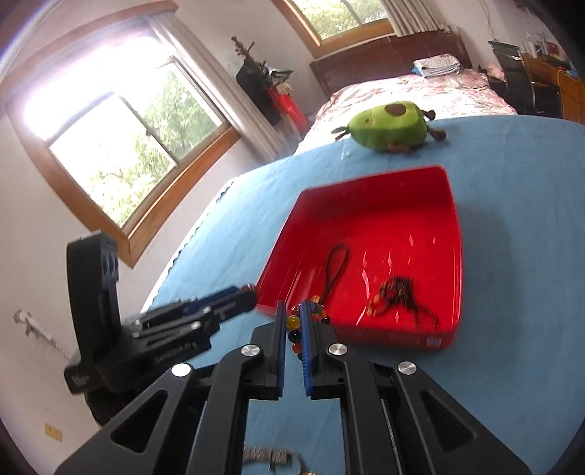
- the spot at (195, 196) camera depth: 1525 millimeters
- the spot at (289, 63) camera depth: 2008 millimeters
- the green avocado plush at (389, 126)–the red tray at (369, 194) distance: 184 millimeters
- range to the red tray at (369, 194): 340 millimeters
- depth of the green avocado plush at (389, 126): 379 millimeters
